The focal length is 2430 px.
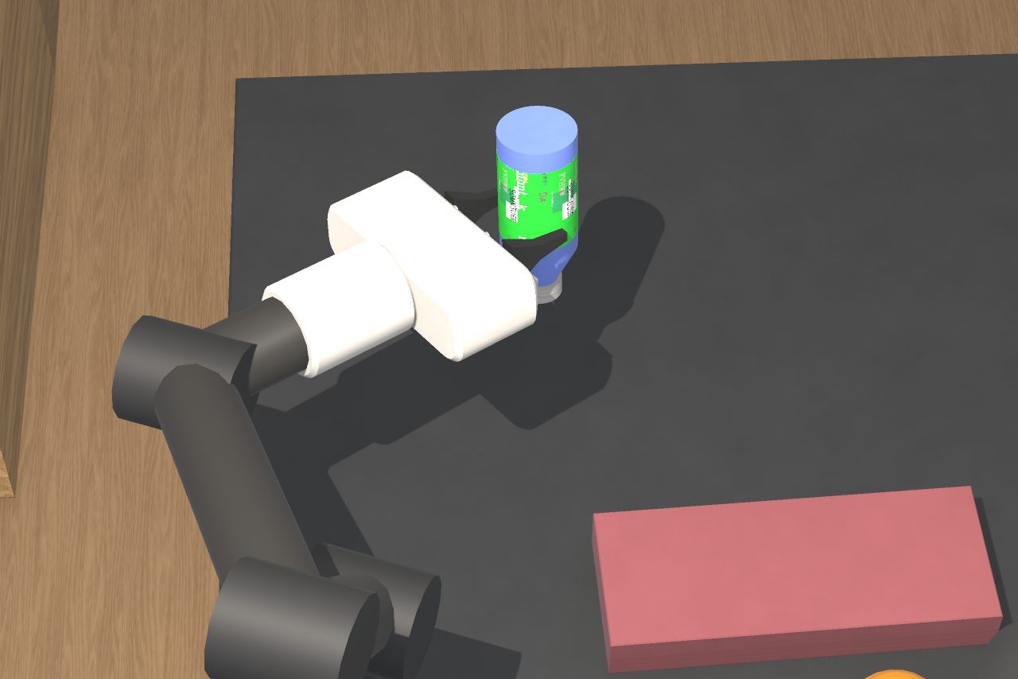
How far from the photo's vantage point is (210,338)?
4.758 ft

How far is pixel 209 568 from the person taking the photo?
2.50m

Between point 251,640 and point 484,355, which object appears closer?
point 251,640

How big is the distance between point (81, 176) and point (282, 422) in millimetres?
1195

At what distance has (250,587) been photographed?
4.009 feet

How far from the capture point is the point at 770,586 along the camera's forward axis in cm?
157.8

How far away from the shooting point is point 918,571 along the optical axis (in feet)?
5.20

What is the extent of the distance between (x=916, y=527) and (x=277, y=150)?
0.58 meters

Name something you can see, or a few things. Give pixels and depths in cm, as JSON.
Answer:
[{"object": "box", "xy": [793, 579], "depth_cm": 158.2}]

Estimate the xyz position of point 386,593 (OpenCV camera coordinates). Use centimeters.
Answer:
(-6.8, 14.1, 135.2)

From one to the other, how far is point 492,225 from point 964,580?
454 mm

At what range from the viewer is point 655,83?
6.233 ft

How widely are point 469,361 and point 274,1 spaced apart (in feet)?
4.45

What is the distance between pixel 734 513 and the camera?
5.292 ft

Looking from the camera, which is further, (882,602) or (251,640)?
(882,602)

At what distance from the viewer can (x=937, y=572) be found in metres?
1.58

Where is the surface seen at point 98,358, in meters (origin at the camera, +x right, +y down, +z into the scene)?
(-0.449, 0.021, 2.660)

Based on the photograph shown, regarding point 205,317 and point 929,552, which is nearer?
point 929,552
